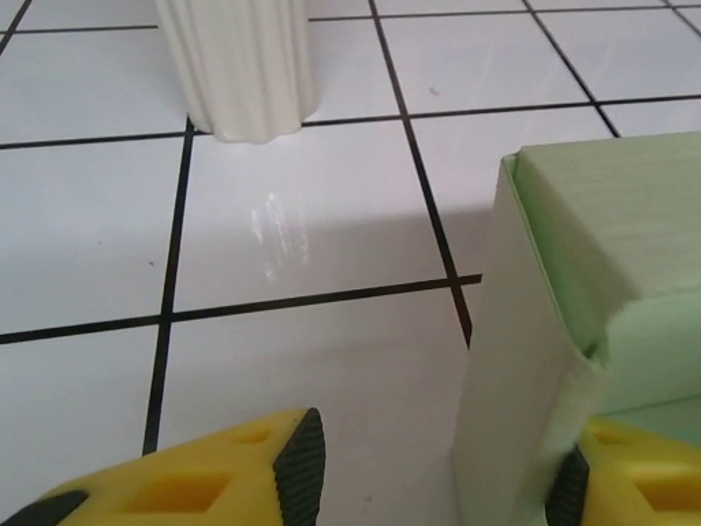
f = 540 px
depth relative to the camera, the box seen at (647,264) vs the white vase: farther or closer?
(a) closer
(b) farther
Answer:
(a)
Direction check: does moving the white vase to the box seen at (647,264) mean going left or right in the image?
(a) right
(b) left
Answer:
(a)
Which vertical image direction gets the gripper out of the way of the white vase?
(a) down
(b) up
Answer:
(a)
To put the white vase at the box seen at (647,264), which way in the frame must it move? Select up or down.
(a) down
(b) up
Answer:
(a)
